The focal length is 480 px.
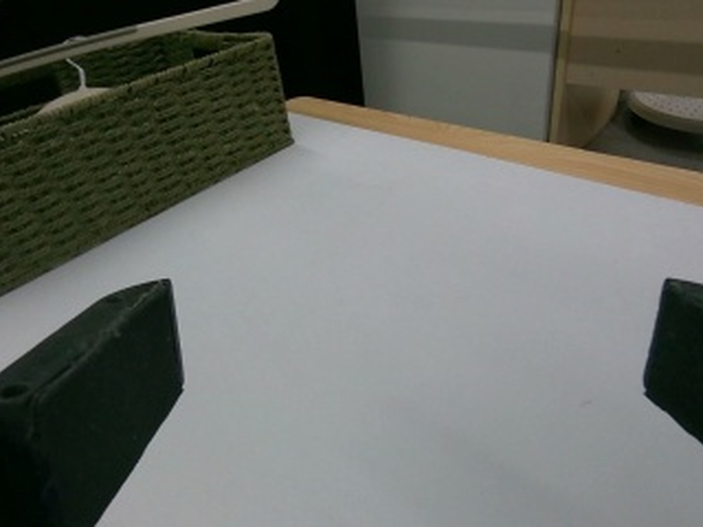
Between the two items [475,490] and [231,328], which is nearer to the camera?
[475,490]

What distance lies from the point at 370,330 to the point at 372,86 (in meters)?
1.715

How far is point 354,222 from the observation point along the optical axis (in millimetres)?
411

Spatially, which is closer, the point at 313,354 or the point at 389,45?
the point at 313,354

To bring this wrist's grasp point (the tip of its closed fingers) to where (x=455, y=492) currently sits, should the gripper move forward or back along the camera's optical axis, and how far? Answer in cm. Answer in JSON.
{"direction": "forward", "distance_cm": 10.6}

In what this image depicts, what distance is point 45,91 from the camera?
611 millimetres

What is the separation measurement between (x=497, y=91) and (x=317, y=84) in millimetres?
610

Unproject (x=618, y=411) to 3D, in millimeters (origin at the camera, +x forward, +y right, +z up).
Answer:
(236, 136, -75)

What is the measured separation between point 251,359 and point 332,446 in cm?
8.6

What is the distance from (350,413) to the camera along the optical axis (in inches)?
10.24

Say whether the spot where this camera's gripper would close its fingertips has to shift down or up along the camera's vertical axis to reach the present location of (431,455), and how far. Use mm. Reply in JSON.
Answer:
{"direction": "down", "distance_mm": 89}

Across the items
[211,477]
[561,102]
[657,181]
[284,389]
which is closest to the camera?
[211,477]

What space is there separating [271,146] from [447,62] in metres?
1.248

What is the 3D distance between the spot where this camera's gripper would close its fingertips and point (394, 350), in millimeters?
185

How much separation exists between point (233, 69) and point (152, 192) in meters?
0.147

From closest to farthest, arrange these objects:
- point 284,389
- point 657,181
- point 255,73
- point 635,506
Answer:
point 635,506
point 284,389
point 657,181
point 255,73

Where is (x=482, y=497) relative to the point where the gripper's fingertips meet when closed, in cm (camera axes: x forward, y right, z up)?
(10.2, 4.7, -10.0)

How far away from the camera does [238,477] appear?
0.240m

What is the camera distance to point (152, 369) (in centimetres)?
8.3

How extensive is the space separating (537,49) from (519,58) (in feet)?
0.192

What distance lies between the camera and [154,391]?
0.083 m

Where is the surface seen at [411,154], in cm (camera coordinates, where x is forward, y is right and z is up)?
(50.0, 6.4, 11.4)

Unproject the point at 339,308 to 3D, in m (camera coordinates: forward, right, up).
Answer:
(0.329, -0.008, -0.031)

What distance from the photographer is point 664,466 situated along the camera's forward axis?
21.2 centimetres

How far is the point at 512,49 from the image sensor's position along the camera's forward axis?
1424 millimetres

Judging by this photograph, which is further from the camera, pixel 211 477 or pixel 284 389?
pixel 284 389

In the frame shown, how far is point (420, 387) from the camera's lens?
0.267 m
